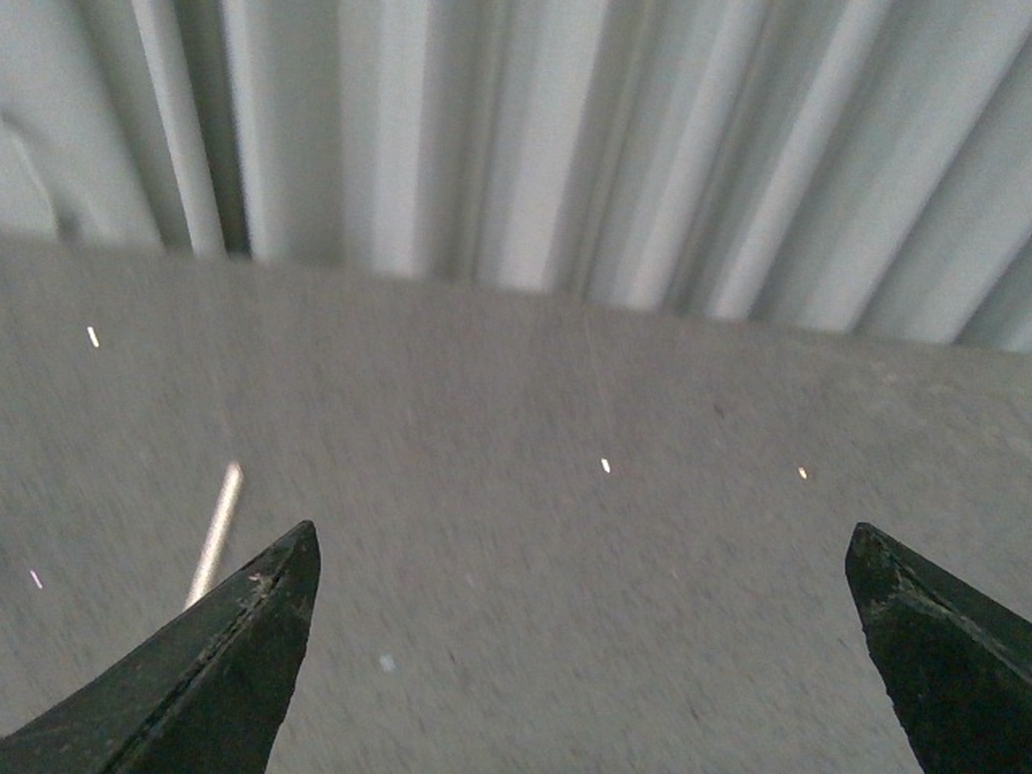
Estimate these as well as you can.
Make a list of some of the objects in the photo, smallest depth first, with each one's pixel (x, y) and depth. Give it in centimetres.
white stick: [221, 520], 38.8 cm
white curtain: [850, 165], 61.1 cm

